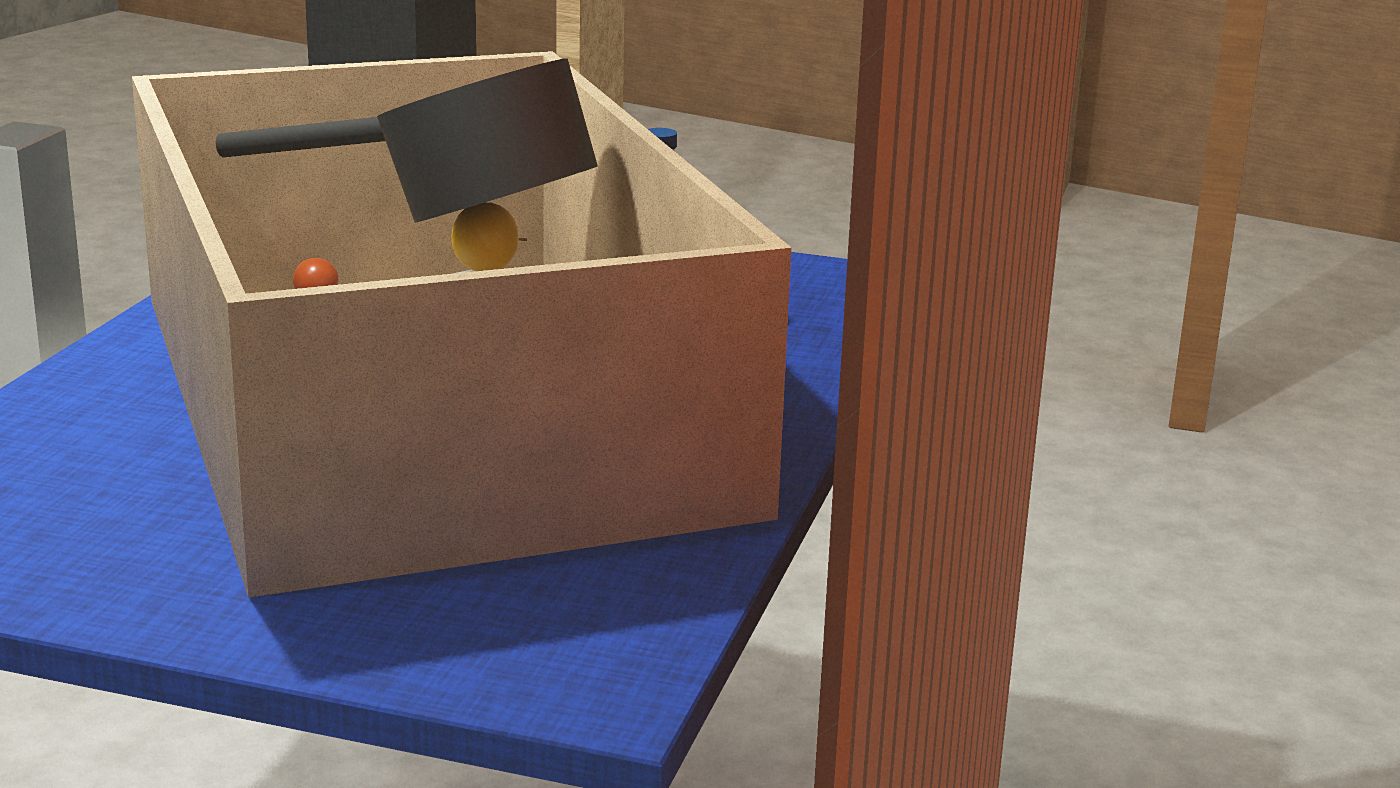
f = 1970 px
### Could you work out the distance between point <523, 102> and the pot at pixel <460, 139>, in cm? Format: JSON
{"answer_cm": 6}

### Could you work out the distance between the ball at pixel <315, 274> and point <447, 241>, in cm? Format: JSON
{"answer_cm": 15}

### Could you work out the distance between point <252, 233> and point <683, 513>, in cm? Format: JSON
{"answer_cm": 63}

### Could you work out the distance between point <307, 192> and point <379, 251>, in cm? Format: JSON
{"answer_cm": 9}

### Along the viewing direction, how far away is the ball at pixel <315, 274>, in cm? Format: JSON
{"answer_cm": 186}

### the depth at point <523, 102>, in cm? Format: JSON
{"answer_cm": 161}

